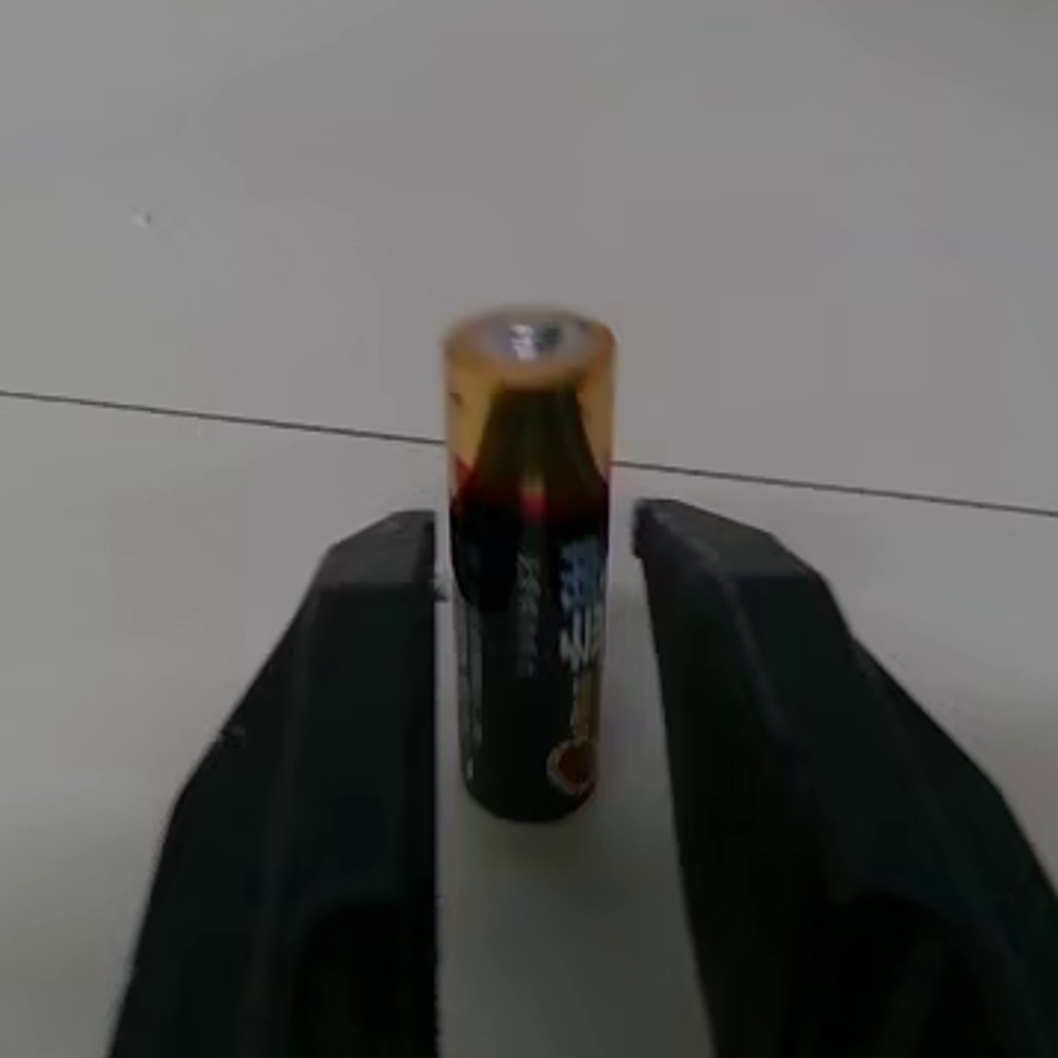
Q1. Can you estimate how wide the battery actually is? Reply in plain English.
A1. Something like 12 millimetres.

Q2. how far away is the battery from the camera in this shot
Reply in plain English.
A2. The camera is 84 millimetres from the battery.

